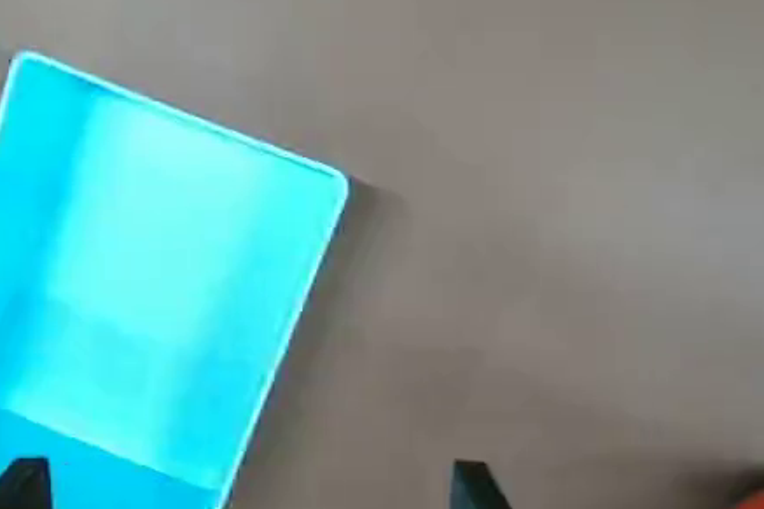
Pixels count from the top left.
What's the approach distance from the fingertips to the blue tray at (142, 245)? Roughly 41.3 cm.
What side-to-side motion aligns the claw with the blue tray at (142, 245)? Left: 12.3 cm.
